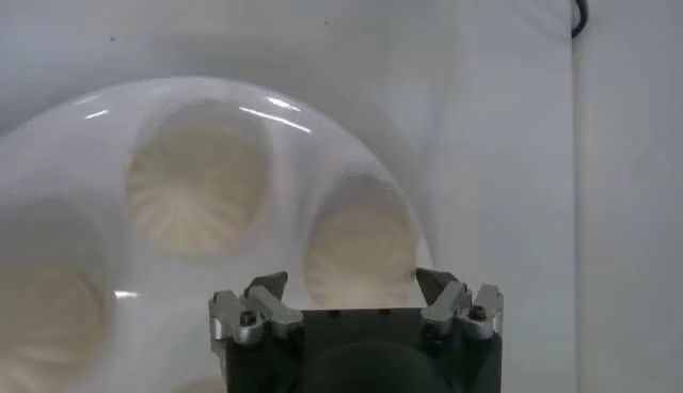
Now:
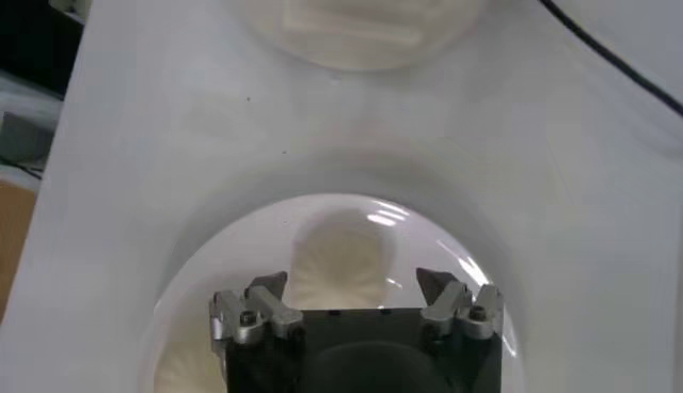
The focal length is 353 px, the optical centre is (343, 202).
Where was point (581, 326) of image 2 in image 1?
[491, 216]
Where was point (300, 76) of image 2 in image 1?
out of view
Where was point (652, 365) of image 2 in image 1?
[559, 247]
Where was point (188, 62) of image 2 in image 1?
out of view
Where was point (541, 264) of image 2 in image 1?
[446, 153]
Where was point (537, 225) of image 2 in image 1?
[437, 112]
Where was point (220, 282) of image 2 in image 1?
[27, 205]
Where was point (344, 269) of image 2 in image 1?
[210, 174]
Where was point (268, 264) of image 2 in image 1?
[102, 176]
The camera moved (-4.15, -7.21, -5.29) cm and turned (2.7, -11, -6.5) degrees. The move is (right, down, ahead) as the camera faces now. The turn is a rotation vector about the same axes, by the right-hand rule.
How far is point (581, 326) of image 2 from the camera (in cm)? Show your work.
Same point in image 1: (491, 216)
Lens distortion: small
Corrected for the turn = (491, 216) rotated by (-2.7, 11, 6.5) degrees = (576, 258)
Shift in y = 258 - 326 = -68 px
Pixels from centre = 258 - 202 = 56 px
Depth = (focal length × move down - pixels from centre × move ahead) / shift = (353 × (-7.21) - 56 × (-5.29)) / (-68) = (-2545.13 - (-296.24)) / (-68) = -2248.89 / (-68) = 33.1 cm
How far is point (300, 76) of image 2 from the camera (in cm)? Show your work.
Same point in image 1: out of view, so can't triangulate
Depth by eye ≈ 33.1 cm
